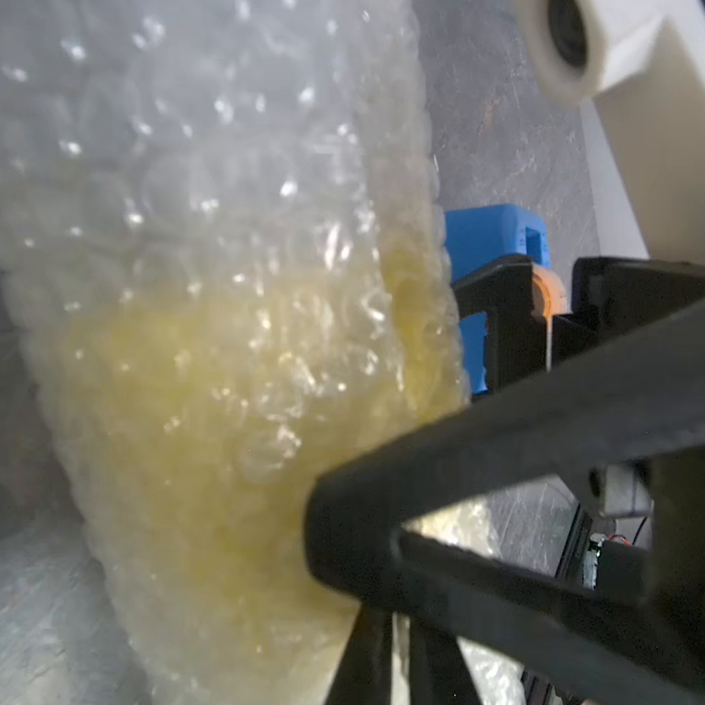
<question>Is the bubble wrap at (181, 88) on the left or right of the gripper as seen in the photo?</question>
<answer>Left</answer>
